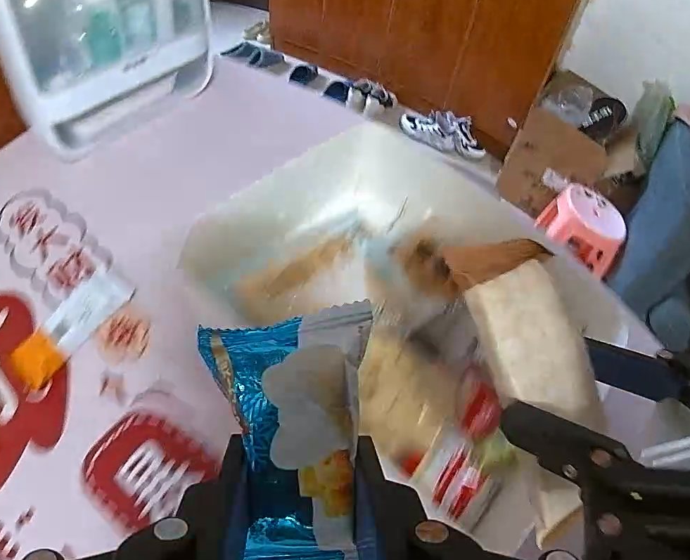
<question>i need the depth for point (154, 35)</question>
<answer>424mm</answer>
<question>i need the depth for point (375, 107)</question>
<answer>1773mm</answer>
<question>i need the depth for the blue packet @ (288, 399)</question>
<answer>106mm</answer>
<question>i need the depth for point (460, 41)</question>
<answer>1516mm</answer>
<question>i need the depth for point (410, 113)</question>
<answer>1842mm</answer>
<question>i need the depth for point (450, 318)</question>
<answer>356mm</answer>
